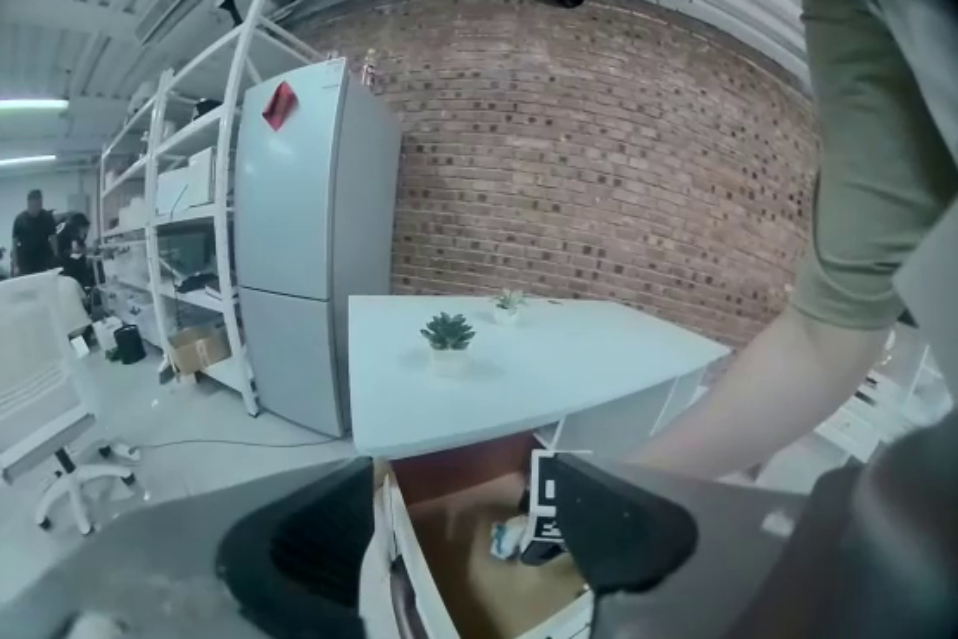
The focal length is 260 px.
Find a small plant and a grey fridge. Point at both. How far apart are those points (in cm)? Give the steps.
Small plant: pixel (447, 330), depth: about 34.7 cm
Grey fridge: pixel (315, 240), depth: about 77.9 cm
Gap in the image plane: about 53.4 cm
Depth gap = 77.9 - 34.7 = 43.2 cm
Total distance = sqrt(gap in the image plane^2 + depth gap^2) = sqrt(53.4^2 + 43.2^2) = 68.7 cm
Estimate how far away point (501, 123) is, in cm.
102.0
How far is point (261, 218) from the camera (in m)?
0.788
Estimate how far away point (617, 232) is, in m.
1.051
